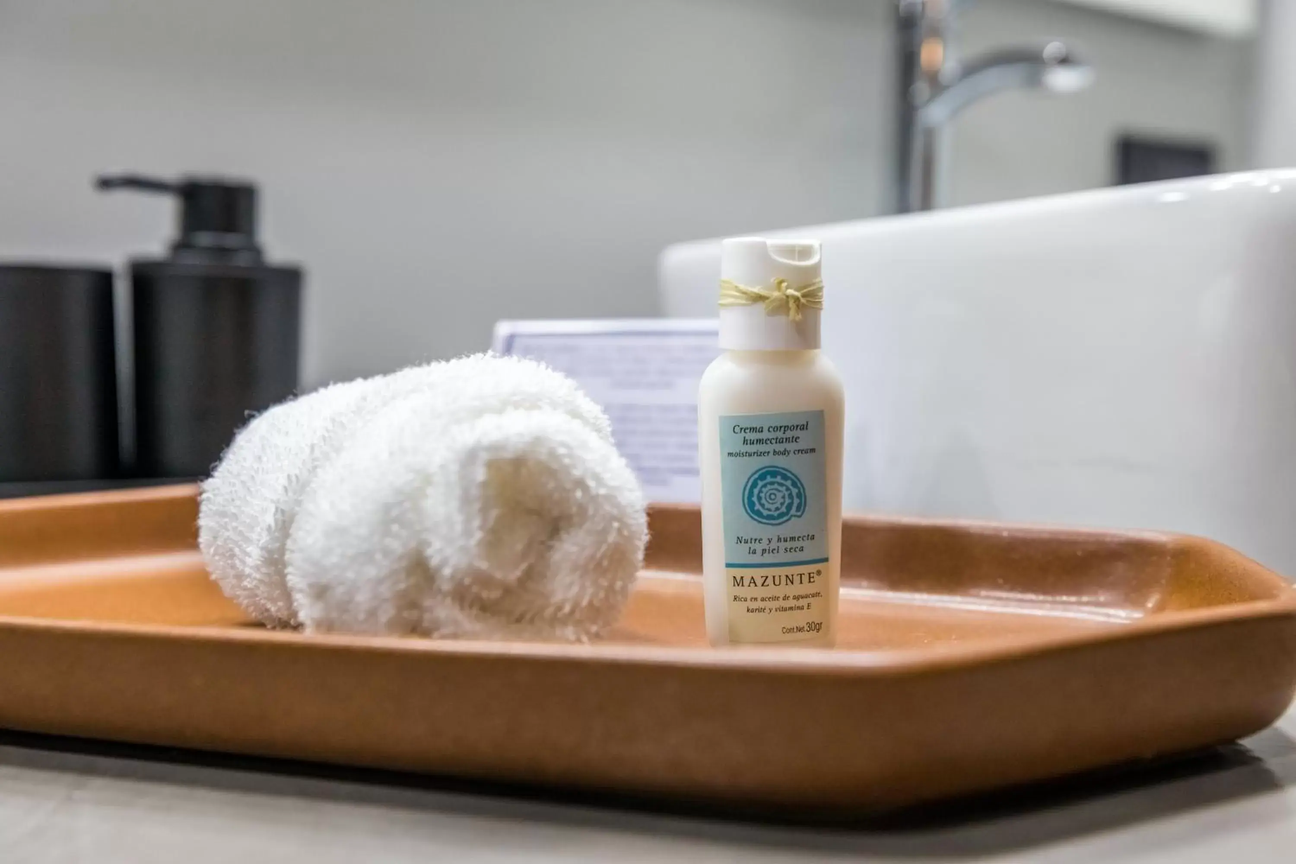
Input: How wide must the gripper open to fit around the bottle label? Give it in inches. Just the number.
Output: 0.9
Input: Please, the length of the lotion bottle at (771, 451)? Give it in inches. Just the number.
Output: 3.7
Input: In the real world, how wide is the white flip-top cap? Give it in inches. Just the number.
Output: 0.9
